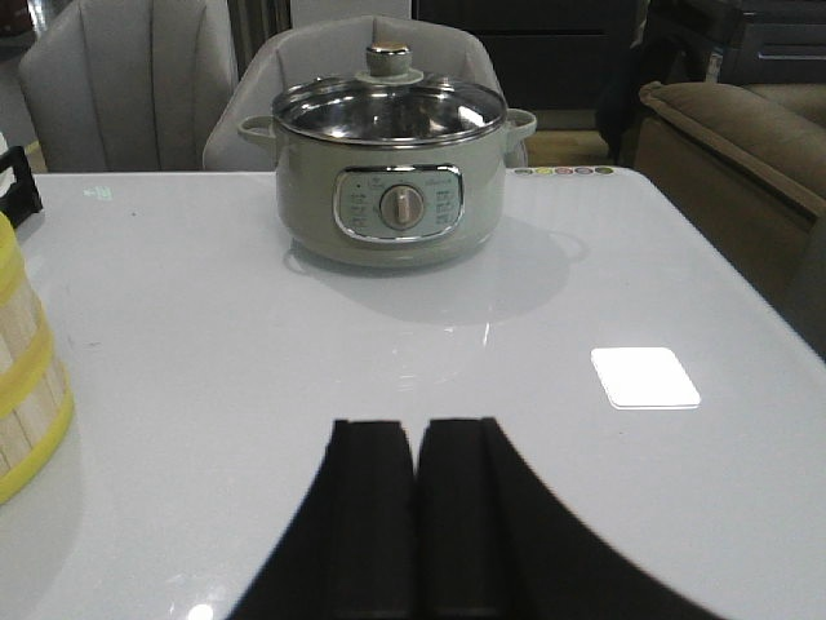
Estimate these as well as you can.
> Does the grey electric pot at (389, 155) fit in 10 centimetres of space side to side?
no
